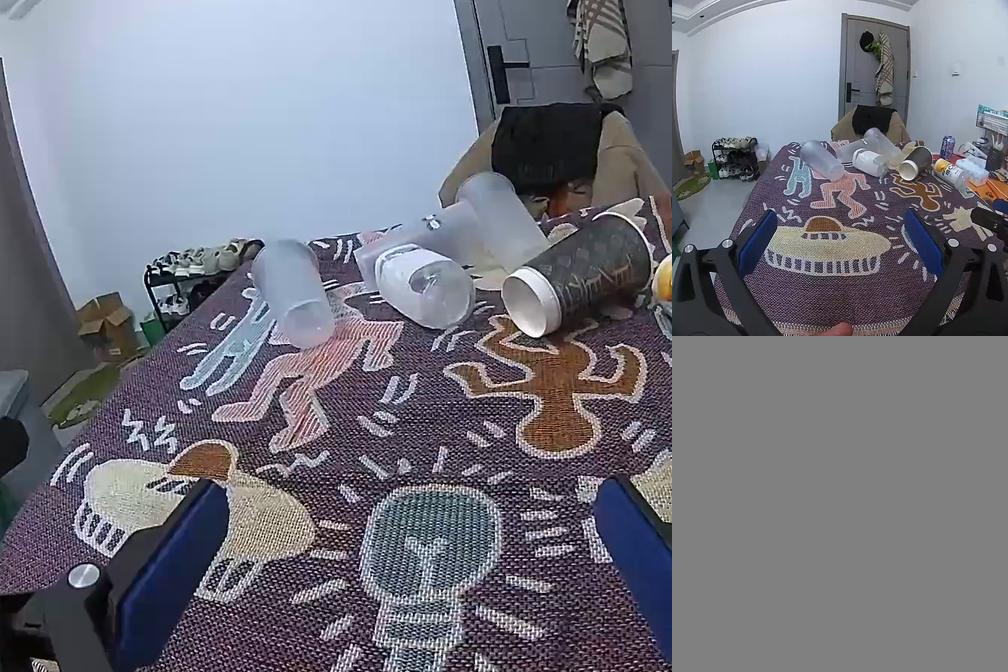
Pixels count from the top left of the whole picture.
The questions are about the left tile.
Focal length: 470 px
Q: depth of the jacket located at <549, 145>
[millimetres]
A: 928 mm.
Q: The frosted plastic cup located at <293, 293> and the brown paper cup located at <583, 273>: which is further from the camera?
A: The frosted plastic cup.
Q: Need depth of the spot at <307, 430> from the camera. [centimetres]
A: 35.9 cm.
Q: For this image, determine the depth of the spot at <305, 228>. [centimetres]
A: 205.9 cm.
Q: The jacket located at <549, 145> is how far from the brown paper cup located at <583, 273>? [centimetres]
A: 74.8 cm.
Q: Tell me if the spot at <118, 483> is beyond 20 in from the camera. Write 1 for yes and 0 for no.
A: 0
